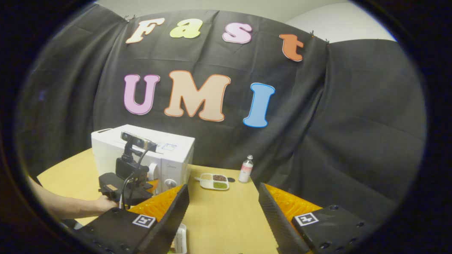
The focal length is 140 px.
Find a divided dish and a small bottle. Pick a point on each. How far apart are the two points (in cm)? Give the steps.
Divided dish: at (215, 181), depth ≈ 70.8 cm
Small bottle: at (246, 169), depth ≈ 72.7 cm
Difference in the image plane ≈ 18.5 cm
Depth difference = 72.7 - 70.8 = 1.9 cm
Straight-line distance = √(difference in the image plane² + depth difference²) = √(18.5² + 1.9²) = 18.6 cm
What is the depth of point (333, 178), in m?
0.51
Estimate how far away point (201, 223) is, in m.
0.38
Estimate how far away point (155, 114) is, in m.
0.77
